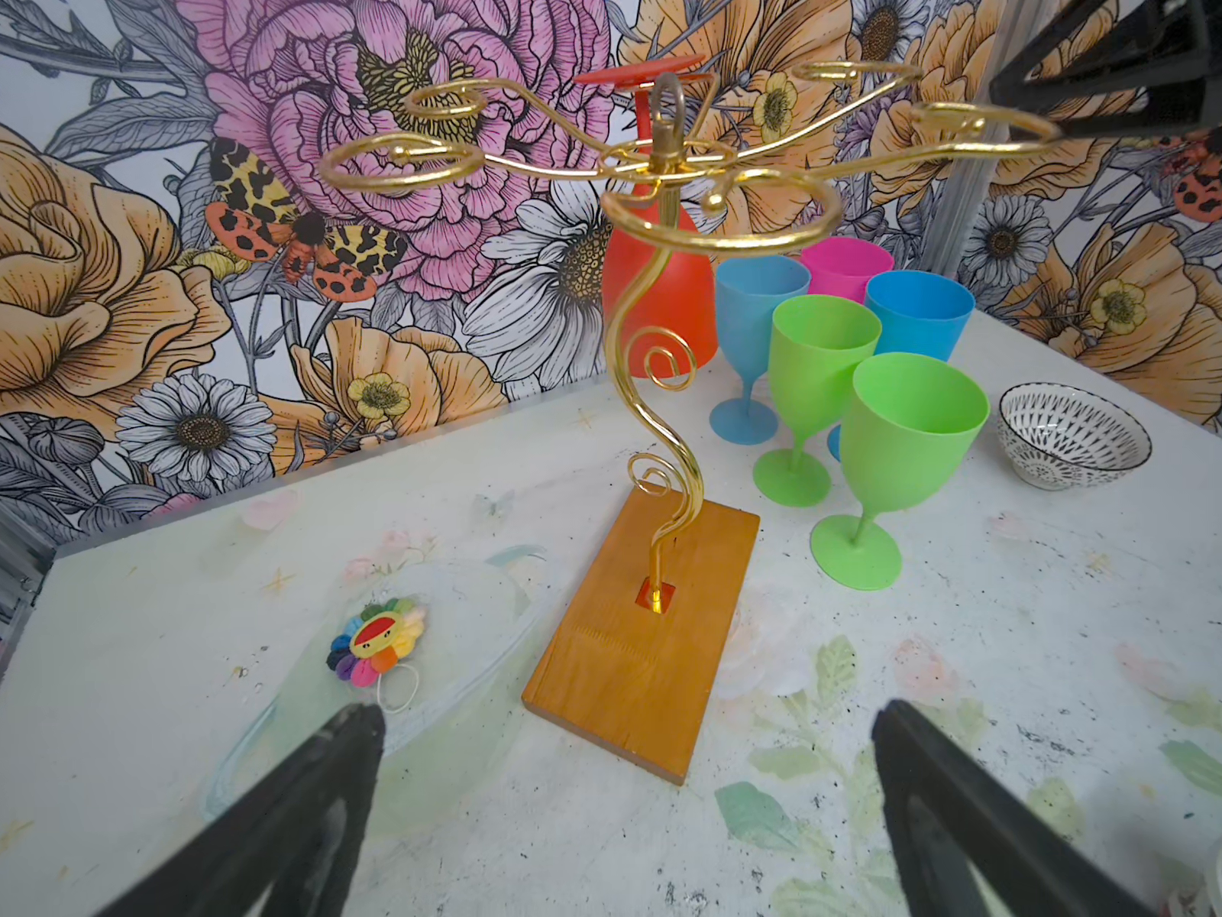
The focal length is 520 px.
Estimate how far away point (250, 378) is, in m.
0.518
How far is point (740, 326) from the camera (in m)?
0.471
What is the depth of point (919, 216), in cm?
78.1
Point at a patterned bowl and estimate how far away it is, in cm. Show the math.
Location: (1071, 436)
Endpoints: (1000, 441), (1141, 424)
Apparent size = sqrt((1141 - 1000)^2 + (441 - 424)^2) = 142 px
Real size ≈ 12.5 cm
Distance = focal length * real size / apparent size = 520 * 12.5 / 142 = 45.8 cm
